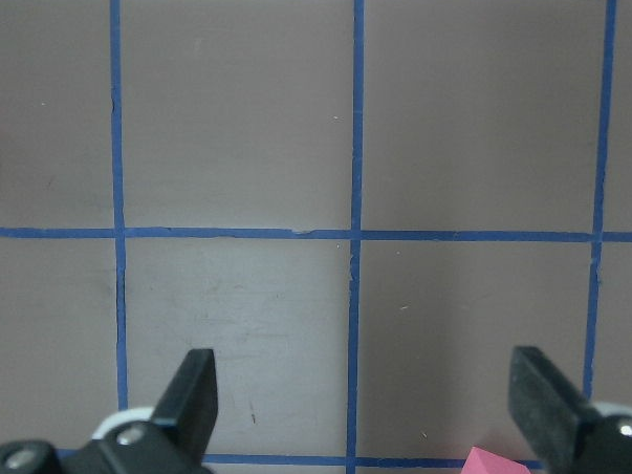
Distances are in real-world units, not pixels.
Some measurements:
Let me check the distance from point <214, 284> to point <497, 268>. It comes to 286 mm.
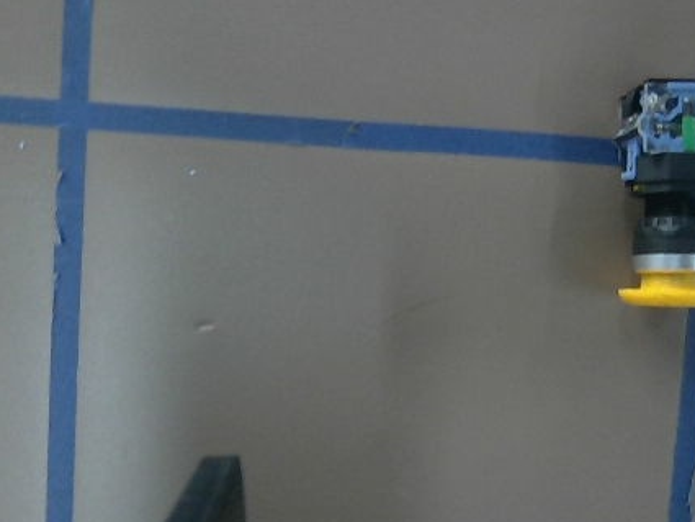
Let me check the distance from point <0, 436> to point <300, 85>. It comes to 171 mm.
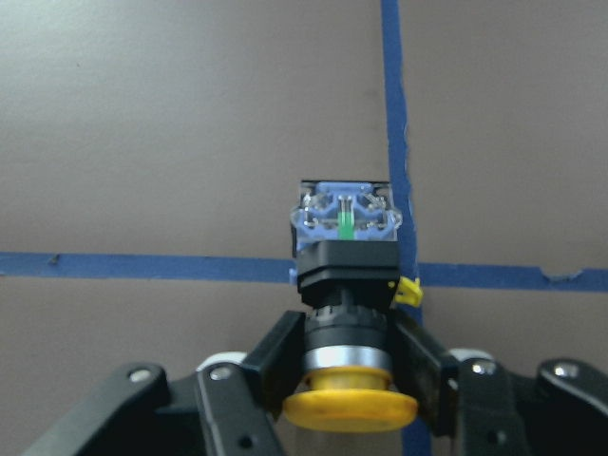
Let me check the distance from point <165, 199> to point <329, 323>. It comes to 98 mm.
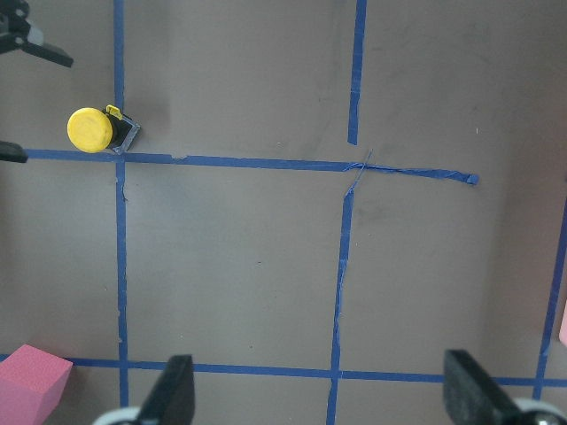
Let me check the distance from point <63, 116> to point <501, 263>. It comes to 488 mm.
